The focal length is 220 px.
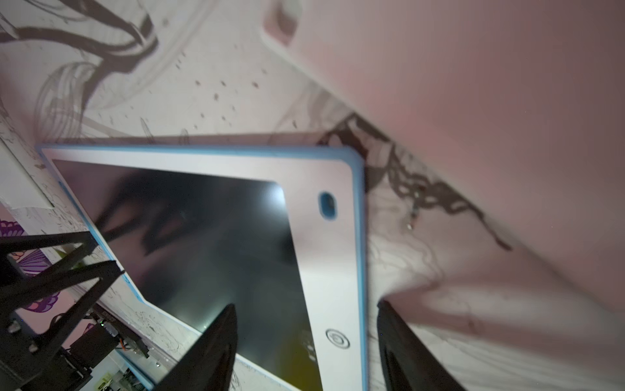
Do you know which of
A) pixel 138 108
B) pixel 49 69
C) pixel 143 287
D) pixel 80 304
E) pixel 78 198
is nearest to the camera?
pixel 138 108

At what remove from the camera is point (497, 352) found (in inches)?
3.15

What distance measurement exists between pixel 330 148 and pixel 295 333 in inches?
4.52

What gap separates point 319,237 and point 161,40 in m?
0.094

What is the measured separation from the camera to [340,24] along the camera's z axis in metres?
0.056

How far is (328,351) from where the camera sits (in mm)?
127

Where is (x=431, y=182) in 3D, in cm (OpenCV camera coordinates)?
(3.6, -0.3, 6.3)

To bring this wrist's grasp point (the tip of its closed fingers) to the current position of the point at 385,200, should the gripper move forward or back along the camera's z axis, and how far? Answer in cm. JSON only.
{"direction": "back", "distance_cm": 2.3}

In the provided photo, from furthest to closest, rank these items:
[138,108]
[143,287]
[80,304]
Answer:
[143,287]
[80,304]
[138,108]

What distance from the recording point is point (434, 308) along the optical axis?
0.274 feet

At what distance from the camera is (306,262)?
0.100 m

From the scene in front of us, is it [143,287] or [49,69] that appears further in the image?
[143,287]

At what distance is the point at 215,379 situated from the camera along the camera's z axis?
0.259ft

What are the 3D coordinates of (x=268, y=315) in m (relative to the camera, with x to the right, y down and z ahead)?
(-0.025, 0.074, 0.141)

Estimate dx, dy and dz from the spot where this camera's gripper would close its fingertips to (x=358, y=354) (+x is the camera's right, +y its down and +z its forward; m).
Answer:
(0.026, 0.028, 0.019)

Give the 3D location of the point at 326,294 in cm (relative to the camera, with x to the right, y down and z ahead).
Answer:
(0.9, 4.5, 10.4)

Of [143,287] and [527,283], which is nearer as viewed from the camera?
[527,283]

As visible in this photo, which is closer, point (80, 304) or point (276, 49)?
point (276, 49)

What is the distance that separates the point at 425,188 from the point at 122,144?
16.1 cm

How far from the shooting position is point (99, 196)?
0.578ft

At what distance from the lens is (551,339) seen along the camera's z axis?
6.9cm

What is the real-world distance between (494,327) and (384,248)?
44 mm

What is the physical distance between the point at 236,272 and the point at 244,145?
0.079 m

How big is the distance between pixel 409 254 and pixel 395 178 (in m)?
0.028

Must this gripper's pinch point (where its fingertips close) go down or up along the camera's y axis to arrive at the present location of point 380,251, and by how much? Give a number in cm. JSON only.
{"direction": "up", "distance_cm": 3.0}

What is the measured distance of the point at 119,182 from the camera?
0.148 m

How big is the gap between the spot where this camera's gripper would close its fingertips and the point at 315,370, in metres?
0.080
